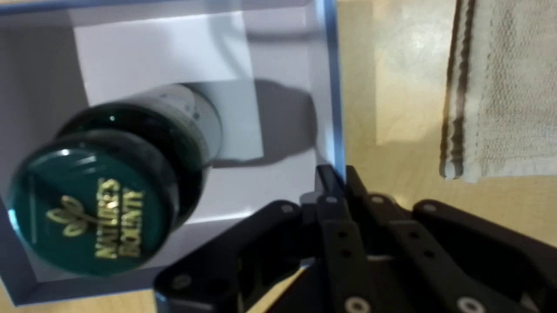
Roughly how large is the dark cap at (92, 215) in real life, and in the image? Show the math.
Real size ≈ 3.7 cm
Edges: (92, 131), (92, 275)
Size in the image = 275 - 131 = 144 px
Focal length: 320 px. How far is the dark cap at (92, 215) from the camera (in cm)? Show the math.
Distance = focal length × real size / size in the image = 320 × 3.7 / 144 = 8.2 cm
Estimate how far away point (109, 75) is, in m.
0.169
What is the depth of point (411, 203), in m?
0.215
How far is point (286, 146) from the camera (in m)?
0.191
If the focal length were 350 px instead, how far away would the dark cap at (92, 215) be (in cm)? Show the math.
Distance = focal length × real size / size in the image = 350 × 3.7 / 144 = 9.0 cm
